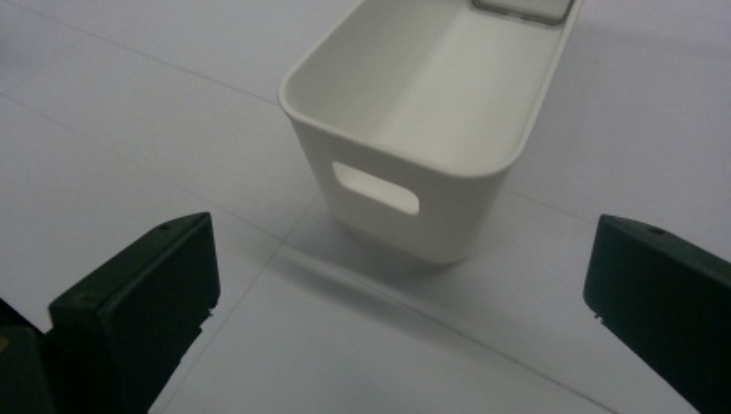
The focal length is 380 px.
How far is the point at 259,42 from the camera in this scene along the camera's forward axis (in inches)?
12.94

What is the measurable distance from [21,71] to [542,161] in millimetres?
443

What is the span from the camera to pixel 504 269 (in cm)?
20.3

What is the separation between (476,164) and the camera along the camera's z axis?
0.791 ft

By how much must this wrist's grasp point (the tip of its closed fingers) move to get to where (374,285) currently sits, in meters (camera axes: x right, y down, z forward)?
(-0.003, 0.037, 0.093)

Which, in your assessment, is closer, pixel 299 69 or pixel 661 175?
pixel 299 69

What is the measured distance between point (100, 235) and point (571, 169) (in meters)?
0.30

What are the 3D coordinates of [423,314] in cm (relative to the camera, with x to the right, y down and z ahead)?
(3.0, 5.6, 19.5)

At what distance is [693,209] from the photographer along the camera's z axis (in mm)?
212

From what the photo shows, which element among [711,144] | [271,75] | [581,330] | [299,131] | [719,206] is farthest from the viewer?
[271,75]

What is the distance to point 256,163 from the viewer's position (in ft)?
0.84

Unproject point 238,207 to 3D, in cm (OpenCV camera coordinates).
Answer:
(-8.0, 0.1, 23.9)

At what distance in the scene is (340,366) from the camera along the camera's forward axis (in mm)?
185

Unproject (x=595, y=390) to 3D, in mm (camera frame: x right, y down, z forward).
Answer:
(106, 85, 170)

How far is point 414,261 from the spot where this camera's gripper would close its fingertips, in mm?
103

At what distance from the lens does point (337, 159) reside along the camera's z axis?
0.505ft

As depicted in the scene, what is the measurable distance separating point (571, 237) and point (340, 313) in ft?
0.44

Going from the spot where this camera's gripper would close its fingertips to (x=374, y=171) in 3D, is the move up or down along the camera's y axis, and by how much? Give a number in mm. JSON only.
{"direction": "up", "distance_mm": 20}

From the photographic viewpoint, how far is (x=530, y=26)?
0.999 ft

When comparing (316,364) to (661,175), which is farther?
(661,175)

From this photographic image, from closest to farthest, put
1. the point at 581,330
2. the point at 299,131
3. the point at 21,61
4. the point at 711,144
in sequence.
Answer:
the point at 299,131, the point at 581,330, the point at 711,144, the point at 21,61

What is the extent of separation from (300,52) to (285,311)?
0.22m

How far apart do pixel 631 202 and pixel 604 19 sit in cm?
17.8

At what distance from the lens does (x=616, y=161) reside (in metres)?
0.23

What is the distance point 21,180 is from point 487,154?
0.33 metres

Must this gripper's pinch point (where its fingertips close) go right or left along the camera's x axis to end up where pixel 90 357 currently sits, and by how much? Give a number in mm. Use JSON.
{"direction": "left", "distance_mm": 50}

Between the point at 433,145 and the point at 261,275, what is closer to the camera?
the point at 261,275
